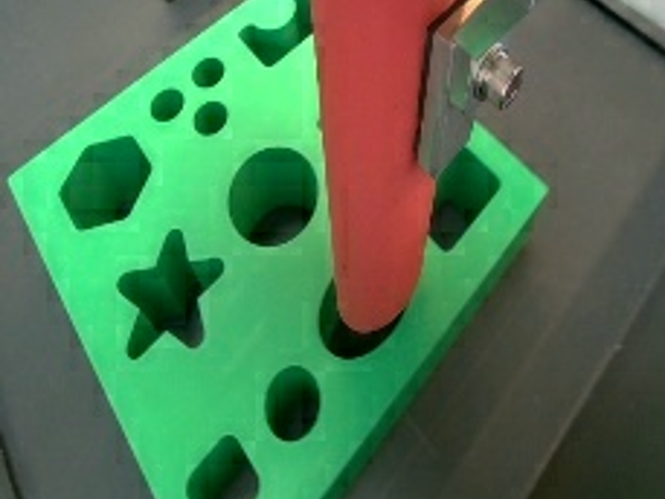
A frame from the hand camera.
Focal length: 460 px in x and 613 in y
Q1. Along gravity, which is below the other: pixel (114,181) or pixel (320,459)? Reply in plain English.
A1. Of pixel (114,181) and pixel (320,459), pixel (114,181) is lower.

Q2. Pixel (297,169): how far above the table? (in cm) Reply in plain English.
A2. Pixel (297,169) is 3.6 centimetres above the table.

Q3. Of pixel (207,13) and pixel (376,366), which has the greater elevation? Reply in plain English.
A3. The one that's higher is pixel (376,366).

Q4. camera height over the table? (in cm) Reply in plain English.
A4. The lens's height over the table is 26.9 centimetres.

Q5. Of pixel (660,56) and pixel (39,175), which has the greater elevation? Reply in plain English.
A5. Of pixel (660,56) and pixel (39,175), pixel (39,175) is higher.

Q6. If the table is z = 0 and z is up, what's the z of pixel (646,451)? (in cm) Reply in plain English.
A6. Measured up from the table, pixel (646,451) is at 5.8 centimetres.

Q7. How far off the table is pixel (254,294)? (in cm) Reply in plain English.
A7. Pixel (254,294) is 4.9 centimetres above the table.

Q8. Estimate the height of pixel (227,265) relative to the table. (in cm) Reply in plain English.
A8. Relative to the table, the height of pixel (227,265) is 4.9 centimetres.

